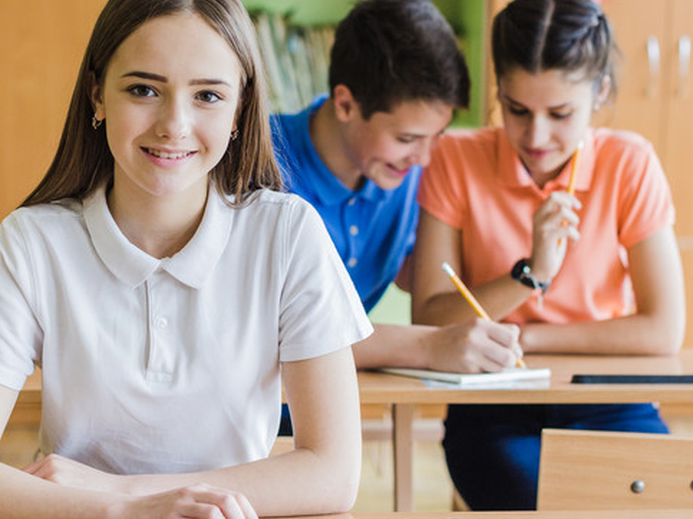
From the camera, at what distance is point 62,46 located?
3.72 m

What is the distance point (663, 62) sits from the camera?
3.88 m

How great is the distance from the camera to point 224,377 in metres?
1.34

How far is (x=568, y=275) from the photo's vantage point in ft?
7.43

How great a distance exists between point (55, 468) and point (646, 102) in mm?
3117

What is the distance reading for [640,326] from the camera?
2.16 meters

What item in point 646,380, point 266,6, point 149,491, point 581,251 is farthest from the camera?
point 266,6

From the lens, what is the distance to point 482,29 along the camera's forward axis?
3.87m

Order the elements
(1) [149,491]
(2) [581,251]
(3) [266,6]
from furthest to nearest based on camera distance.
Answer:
(3) [266,6] > (2) [581,251] > (1) [149,491]

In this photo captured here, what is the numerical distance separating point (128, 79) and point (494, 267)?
1136 mm

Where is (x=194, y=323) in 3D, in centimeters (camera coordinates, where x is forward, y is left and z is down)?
(133, 18, 8)

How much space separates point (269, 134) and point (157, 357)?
35 cm

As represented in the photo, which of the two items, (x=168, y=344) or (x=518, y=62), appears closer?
(x=168, y=344)

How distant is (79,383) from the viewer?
133cm

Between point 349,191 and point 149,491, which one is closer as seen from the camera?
point 149,491

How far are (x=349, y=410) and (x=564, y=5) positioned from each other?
1147 millimetres

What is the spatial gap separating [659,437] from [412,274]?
928 mm

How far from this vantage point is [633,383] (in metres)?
1.89

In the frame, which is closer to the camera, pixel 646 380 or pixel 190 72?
pixel 190 72

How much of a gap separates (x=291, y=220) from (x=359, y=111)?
0.86m

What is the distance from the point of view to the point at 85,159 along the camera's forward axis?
4.71 feet

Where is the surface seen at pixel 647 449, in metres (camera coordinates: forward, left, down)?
(1.46, -0.39, 0.25)

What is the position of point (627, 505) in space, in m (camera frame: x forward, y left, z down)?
(1.47, -0.37, 0.32)
